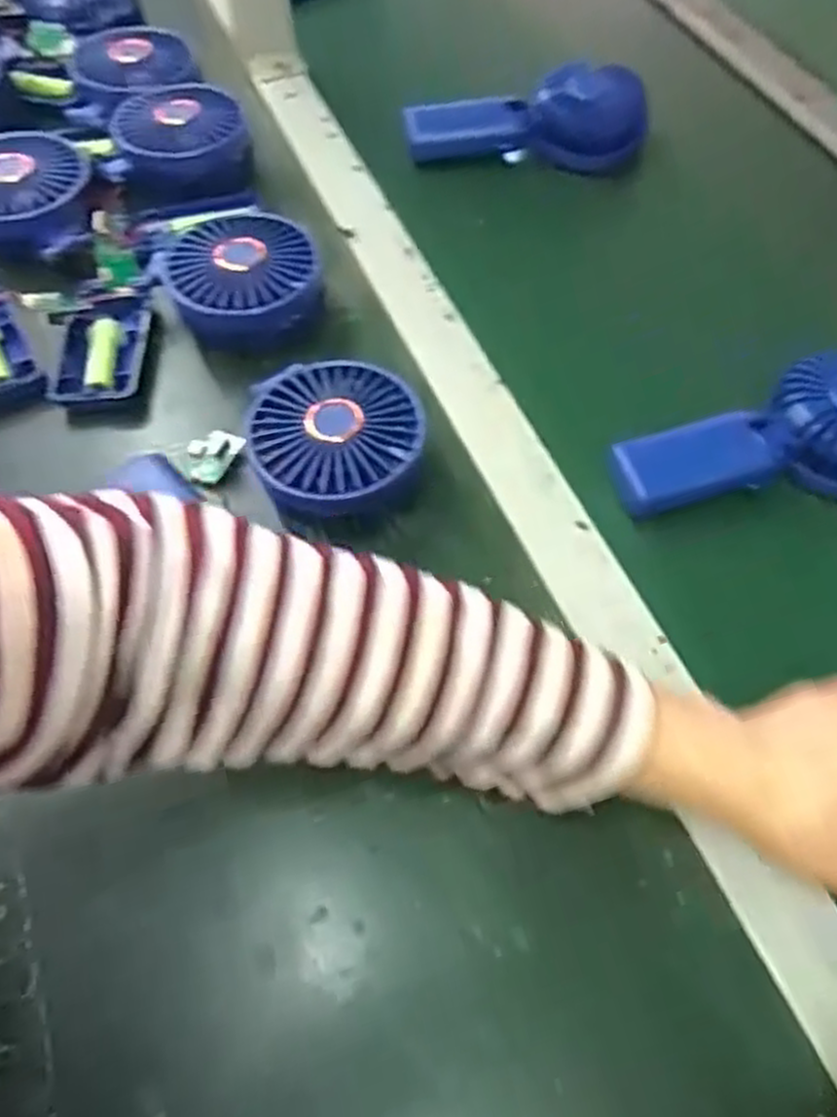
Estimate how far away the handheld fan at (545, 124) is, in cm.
59.8
